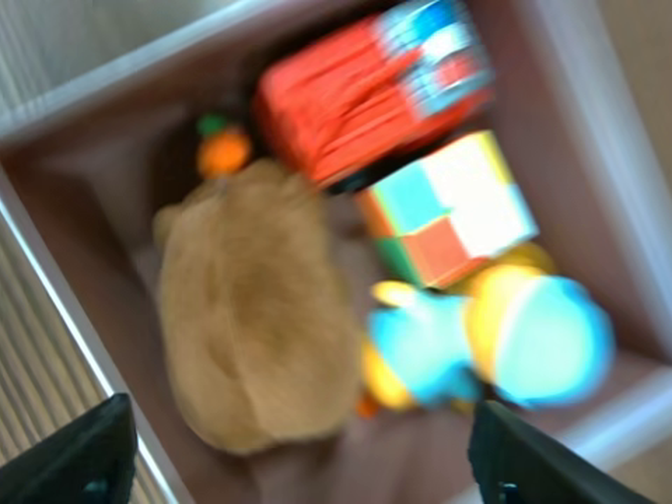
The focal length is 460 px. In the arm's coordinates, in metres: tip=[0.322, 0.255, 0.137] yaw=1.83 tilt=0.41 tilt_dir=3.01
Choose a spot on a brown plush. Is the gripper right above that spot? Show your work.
Brown plush: at (262, 331)
Where the gripper would land: (281, 340)
Offset right in the picture ≈ -0.006 m
Offset up in the picture ≈ 0.004 m
Picture right, in the arm's axes = (cos(yaw), sin(yaw)) = (cos(1.83), sin(1.83)) = (-0.256, 0.967)
Picture up, in the arm's axes = (-sin(yaw), cos(yaw)) = (-0.967, -0.256)
Move = offset right × picture right + offset up × picture up = -0.006 × (-0.256, 0.967) + 0.004 × (-0.967, -0.256) = (-0.002, -0.007) m
New position = tip + move = (0.322, 0.255) + (-0.002, -0.007) = (0.320, 0.248) m
Length of the move = √((-0.002)² + (-0.007)²) = 0.007 m
Lined up (within 0.02 m)? 0.007 < 0.02, so yes
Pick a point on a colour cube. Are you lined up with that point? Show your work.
Colour cube: at (445, 209)
Where the gripper would land: (281, 340)
Offset right in the picture ≈ 0.074 m
Offset up in the picture ≈ 0.048 m
Picture right, in the arm's axes = (cos(yaw), sin(yaw)) = (cos(1.83), sin(1.83)) = (-0.256, 0.967)
Picture up, in the arm's axes = (-sin(yaw), cos(yaw)) = (-0.967, -0.256)
Move = offset right × picture right + offset up × picture up = 0.074 × (-0.256, 0.967) + 0.048 × (-0.967, -0.256) = (-0.065, 0.059) m
New position = tip + move = (0.322, 0.255) + (-0.065, 0.059) = (0.257, 0.314) m
Length of the move = √((-0.065)² + 0.059²) = 0.088 m
Lined up (within 0.02 m)? 0.088 ≥ 0.02, so no
